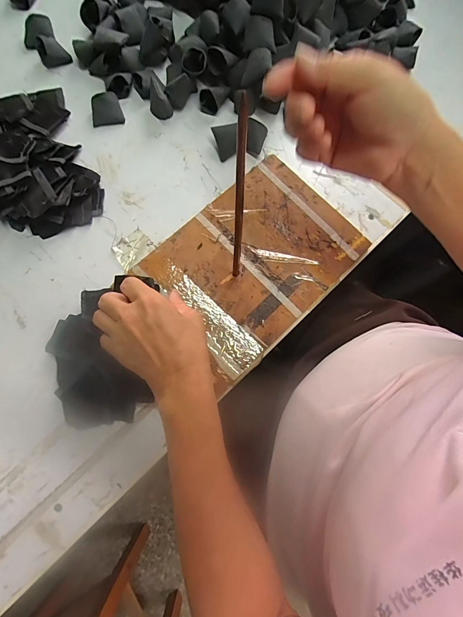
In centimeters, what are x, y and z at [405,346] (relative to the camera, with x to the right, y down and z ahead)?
(18.2, 3.9, 32.4)

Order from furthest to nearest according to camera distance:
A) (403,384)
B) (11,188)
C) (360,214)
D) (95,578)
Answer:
1. (95,578)
2. (360,214)
3. (11,188)
4. (403,384)

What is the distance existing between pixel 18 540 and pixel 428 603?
1.195 feet

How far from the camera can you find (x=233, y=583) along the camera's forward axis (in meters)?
0.215

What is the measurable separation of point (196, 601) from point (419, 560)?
15.5cm

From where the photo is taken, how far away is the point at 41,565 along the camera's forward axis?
0.307 m

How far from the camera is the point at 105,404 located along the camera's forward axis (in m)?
0.333

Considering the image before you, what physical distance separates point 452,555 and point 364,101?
26.1 cm

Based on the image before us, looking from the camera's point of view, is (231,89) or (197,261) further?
(231,89)

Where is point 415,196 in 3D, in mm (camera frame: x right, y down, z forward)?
(144, -88, 244)

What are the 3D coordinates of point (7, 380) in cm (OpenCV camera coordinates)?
(-24.7, 7.9, 34.2)

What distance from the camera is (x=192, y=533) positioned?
229 millimetres

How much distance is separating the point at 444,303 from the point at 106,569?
1299mm

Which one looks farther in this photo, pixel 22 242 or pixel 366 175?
pixel 22 242

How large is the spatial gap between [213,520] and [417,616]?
0.140m

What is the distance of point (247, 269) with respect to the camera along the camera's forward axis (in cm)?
37.6

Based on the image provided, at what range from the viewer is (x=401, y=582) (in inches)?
5.46

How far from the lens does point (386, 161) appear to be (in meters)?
0.228

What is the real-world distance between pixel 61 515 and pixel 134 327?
225 mm

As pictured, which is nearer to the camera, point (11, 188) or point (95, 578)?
point (11, 188)

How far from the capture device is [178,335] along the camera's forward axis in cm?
26.2

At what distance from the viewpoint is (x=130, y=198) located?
40.4 centimetres

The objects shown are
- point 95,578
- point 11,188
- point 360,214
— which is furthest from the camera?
point 95,578
